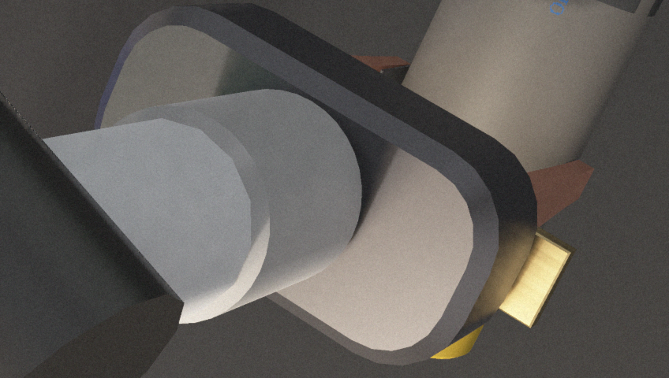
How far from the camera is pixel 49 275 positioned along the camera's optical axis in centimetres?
25.0

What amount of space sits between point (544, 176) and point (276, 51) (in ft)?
0.357

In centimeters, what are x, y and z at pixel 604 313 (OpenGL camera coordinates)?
(12.6, -5.8, -76.8)

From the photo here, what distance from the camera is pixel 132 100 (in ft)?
1.304

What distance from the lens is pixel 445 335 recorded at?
14.74 inches

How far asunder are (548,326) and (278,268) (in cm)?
44.0

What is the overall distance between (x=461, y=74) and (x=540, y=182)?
54mm

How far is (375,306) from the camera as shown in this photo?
378 millimetres

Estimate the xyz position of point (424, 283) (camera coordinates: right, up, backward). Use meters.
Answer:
(0.020, -0.022, -0.372)

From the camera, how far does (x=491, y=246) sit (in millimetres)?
367

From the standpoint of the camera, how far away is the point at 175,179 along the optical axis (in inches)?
12.10

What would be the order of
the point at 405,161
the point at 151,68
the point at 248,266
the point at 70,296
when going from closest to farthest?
the point at 70,296 < the point at 248,266 < the point at 405,161 < the point at 151,68

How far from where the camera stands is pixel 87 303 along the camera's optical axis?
25.0cm

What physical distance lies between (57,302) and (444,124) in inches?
6.25

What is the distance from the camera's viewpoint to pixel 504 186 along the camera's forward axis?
37.6cm

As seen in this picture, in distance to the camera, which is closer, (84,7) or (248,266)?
(248,266)

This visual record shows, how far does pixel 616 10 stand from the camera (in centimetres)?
47.8

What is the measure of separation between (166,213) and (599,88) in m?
0.224

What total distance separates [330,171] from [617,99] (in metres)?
0.470

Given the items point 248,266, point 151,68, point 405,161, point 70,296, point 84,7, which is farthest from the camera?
point 84,7

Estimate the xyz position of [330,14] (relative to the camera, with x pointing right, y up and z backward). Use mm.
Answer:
(-2, 87, -816)

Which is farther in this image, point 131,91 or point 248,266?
point 131,91

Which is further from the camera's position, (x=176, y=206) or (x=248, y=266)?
(x=248, y=266)
